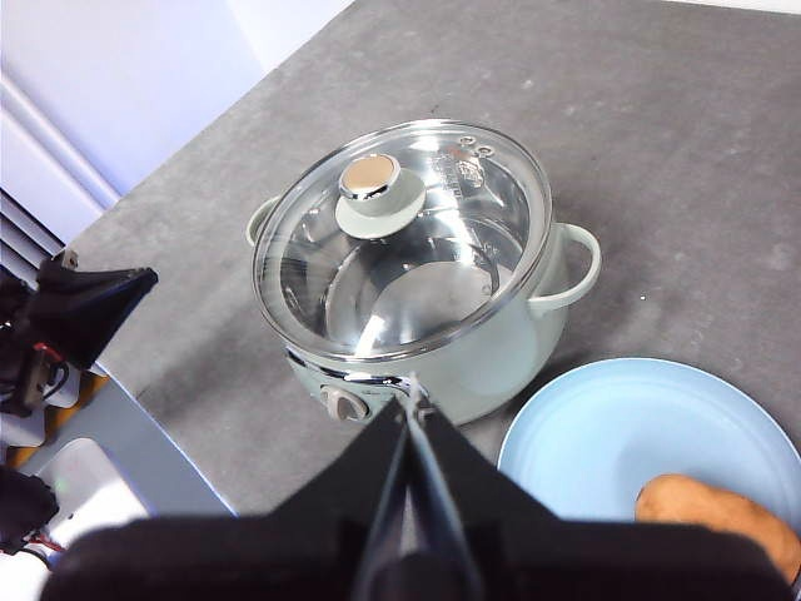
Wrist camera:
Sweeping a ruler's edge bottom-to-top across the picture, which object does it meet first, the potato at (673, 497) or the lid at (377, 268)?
The potato

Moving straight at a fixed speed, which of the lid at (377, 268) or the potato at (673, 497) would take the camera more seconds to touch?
The lid

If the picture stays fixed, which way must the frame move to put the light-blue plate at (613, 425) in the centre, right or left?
Right

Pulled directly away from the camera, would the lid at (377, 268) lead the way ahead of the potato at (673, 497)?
Yes

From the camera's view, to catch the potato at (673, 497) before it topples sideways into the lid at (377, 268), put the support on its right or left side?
Left

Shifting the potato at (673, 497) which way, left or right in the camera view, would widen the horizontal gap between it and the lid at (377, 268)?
Right

